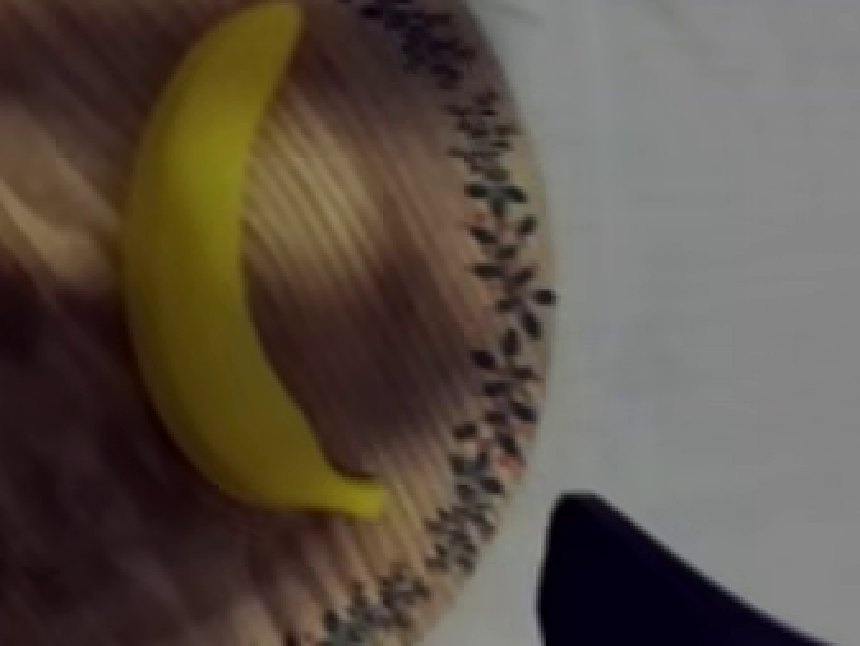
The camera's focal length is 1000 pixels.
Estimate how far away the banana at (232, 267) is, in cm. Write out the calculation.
Actual size: about 12.8 cm
Edge pixels: (194, 44), (273, 507)
Apparent size = sqrt((273 - 194)^2 + (507 - 44)^2) = 470 px
Depth = focal length * actual size / apparent size = 1000 * 12.8 / 470 = 27.2 cm
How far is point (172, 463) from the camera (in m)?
0.279
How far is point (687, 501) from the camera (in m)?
0.319
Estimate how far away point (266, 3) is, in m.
0.268
